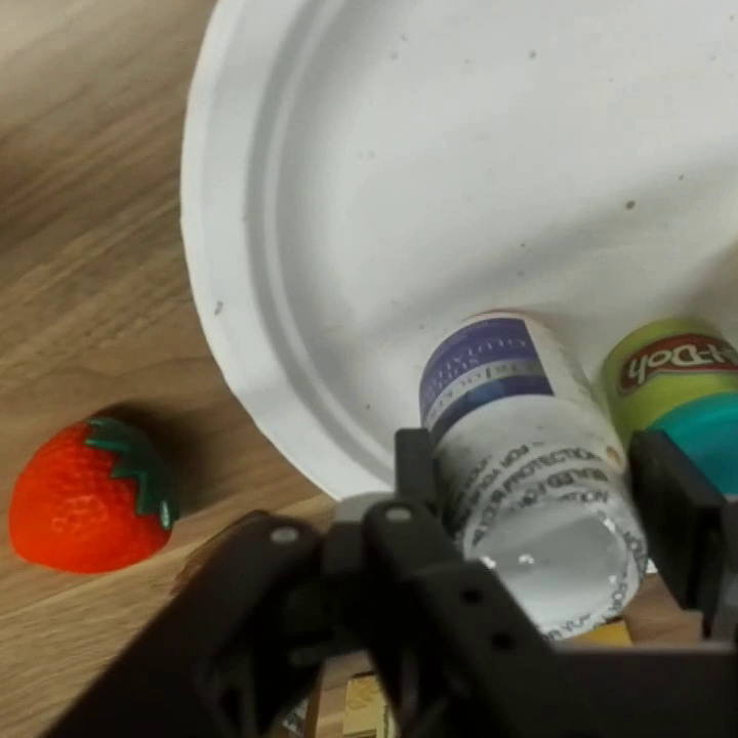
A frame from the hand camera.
Question: If you extend the line from the white bottle @ (525,451) through the orange plushie @ (81,502) beyond the orange plushie @ (81,502), does it keep heading left or right horizontally?
Answer: Left

Question: Is it accurate to tell a viewer of this photo that the white bottle @ (525,451) sits on the right side of the orange plushie @ (81,502)?
Answer: Yes

